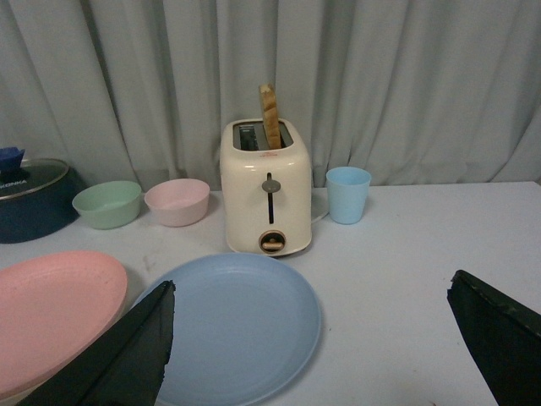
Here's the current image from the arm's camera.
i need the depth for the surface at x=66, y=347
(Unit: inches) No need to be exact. I'd say 15 in.
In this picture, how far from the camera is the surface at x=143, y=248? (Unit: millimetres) That's 552 mm.
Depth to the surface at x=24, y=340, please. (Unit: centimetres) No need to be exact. 39 cm.
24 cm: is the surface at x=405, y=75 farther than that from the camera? yes
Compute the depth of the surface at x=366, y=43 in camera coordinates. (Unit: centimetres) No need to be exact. Close to 54 cm.
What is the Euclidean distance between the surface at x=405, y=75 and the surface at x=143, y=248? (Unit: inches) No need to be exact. 21 in
